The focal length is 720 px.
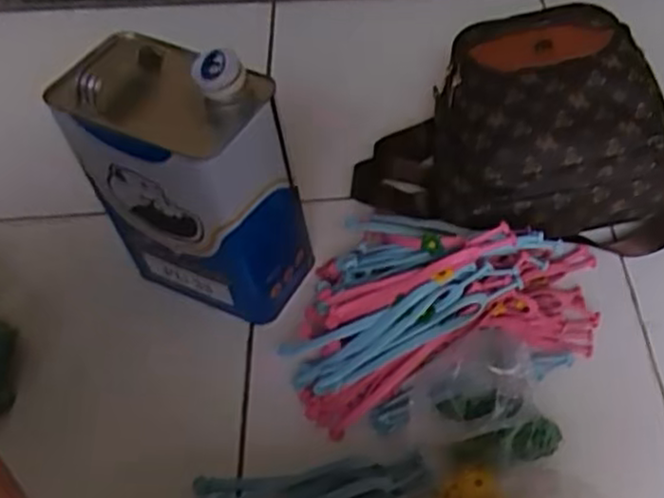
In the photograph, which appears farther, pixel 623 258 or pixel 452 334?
pixel 623 258

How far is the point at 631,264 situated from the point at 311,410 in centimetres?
36.5

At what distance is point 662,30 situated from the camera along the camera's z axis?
1065 mm

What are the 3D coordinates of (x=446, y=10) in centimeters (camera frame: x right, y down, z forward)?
(17.4, -35.1, 105.7)

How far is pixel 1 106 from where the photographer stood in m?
1.11

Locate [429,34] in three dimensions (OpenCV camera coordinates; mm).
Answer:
(150, -318, 1068)

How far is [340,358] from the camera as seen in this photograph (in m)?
0.68

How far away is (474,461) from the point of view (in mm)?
591

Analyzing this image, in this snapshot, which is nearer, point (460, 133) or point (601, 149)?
point (601, 149)

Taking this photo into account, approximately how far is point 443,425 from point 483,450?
0.143 feet

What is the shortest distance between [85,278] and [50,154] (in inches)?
14.27

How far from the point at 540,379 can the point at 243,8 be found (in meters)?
0.69

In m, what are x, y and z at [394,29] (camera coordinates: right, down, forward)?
(0.098, -0.324, 1.075)

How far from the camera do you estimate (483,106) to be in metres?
0.74

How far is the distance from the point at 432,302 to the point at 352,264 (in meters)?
0.09

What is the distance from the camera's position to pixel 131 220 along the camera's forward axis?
70.6 centimetres

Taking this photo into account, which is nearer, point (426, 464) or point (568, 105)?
point (426, 464)

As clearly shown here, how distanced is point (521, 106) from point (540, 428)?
30.9cm

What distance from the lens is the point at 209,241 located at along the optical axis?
67.4 centimetres

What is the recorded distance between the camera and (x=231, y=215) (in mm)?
650

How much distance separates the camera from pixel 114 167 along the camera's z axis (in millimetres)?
650
